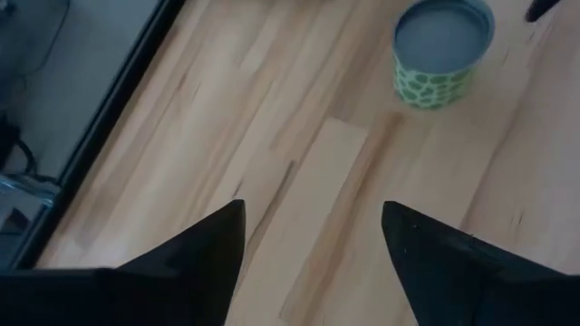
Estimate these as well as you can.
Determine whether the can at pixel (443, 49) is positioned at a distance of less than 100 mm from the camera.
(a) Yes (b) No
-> (b) No
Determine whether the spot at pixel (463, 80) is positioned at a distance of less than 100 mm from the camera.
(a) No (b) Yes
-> (a) No
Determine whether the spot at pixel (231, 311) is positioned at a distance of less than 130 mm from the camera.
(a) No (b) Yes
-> (a) No
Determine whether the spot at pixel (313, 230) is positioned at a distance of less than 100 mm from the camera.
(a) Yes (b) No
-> (b) No
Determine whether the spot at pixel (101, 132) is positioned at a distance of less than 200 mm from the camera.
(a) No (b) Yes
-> (a) No
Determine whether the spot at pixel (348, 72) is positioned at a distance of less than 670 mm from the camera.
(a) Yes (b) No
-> (a) Yes
